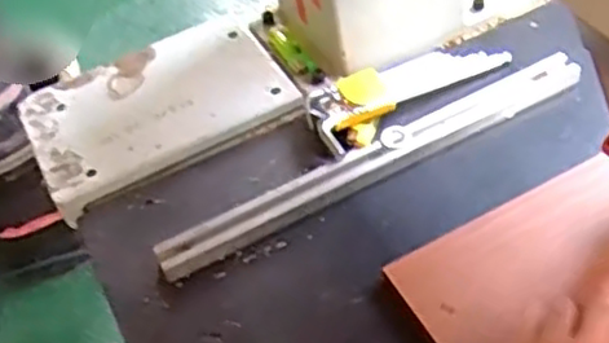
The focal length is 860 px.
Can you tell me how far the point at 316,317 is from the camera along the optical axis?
694 mm

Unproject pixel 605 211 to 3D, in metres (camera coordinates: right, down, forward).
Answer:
(0.244, 0.033, 0.682)

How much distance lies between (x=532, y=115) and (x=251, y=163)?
10.71 inches

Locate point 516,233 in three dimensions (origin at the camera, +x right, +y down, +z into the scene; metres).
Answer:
(0.172, 0.050, 0.686)

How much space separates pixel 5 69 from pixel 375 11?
3.278 ft

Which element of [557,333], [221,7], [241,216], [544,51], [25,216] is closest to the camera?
[557,333]

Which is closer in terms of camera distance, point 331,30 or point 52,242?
point 331,30

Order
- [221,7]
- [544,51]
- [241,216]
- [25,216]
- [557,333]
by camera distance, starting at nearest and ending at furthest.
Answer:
[557,333]
[241,216]
[544,51]
[25,216]
[221,7]

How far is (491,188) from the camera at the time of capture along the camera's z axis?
77.6 cm

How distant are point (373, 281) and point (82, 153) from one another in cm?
32.8

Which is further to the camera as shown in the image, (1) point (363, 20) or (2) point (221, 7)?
(2) point (221, 7)

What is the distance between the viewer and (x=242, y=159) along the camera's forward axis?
0.832 metres

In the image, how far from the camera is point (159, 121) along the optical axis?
2.848ft

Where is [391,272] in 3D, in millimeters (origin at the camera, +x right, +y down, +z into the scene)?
(70, 81, 688)

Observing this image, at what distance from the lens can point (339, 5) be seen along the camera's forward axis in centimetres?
80.3

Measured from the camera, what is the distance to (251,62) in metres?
0.901

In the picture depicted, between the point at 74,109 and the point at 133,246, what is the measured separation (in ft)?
0.629

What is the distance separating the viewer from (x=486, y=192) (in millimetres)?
774

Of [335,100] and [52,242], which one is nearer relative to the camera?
[335,100]

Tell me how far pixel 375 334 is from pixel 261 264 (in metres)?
0.122

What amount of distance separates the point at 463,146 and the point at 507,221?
0.399ft

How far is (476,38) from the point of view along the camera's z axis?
0.898 meters

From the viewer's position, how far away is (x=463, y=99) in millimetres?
819
